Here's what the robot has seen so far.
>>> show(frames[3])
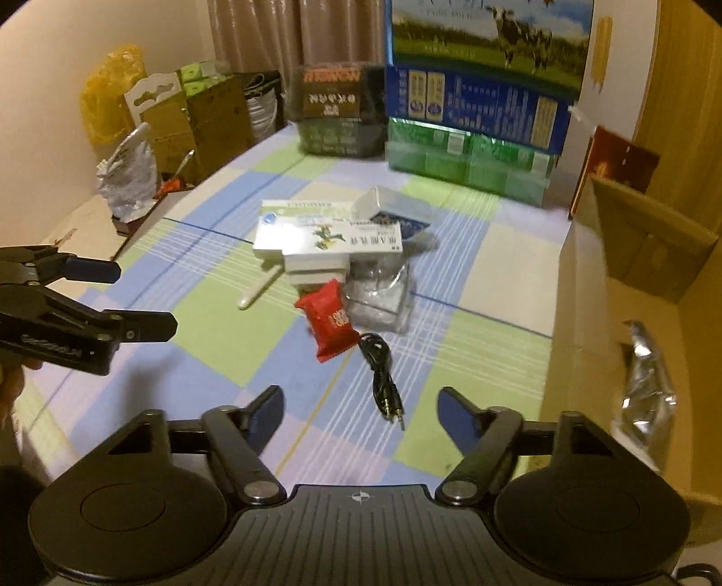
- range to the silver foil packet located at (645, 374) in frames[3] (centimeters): 22.7
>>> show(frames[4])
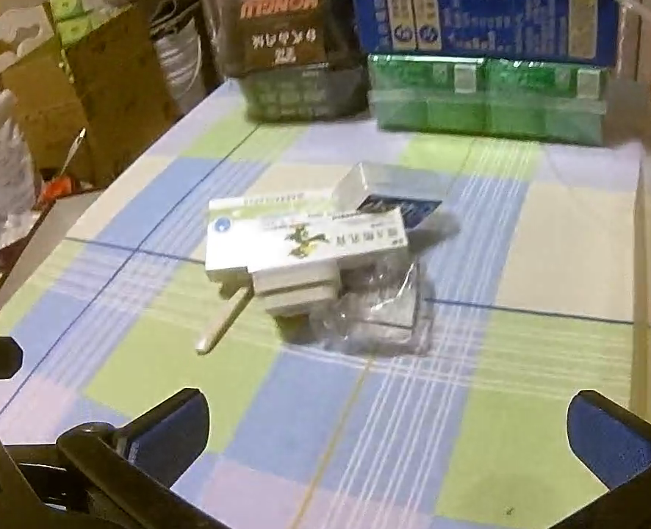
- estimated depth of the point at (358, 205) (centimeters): 43.8
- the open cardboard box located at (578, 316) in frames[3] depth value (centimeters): 23.5
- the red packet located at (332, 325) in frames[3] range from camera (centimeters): 30.5
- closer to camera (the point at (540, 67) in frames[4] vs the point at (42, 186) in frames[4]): point at (540, 67) in frames[4]
